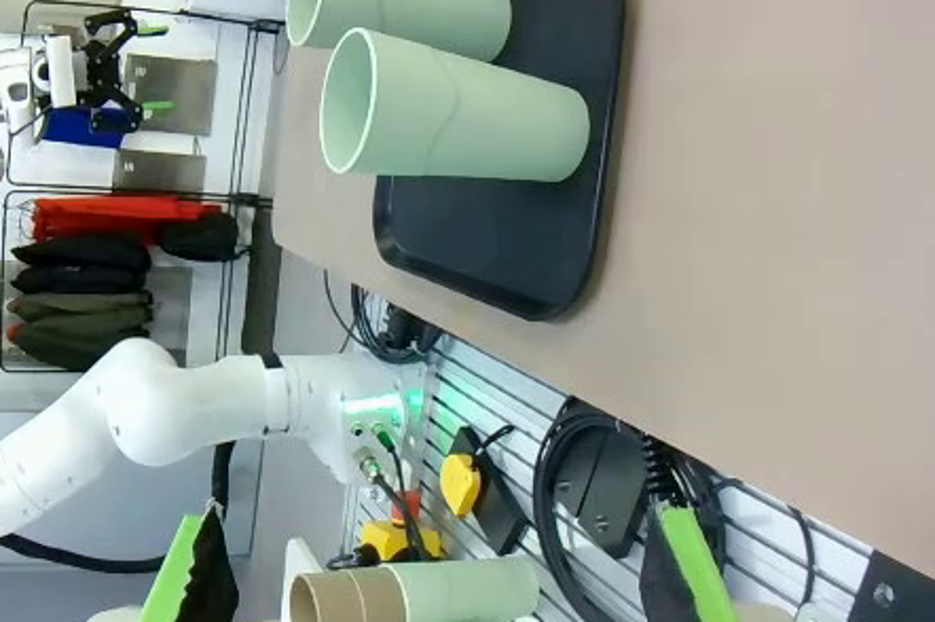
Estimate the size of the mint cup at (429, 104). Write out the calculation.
True size ≈ 17.2 cm
Endpoints: (323, 100), (587, 112)
Apparent size = √((587 - 323)² + (112 - 100)²) = 264 px
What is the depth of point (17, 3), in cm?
355.3
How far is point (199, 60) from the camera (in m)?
4.09
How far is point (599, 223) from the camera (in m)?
0.46
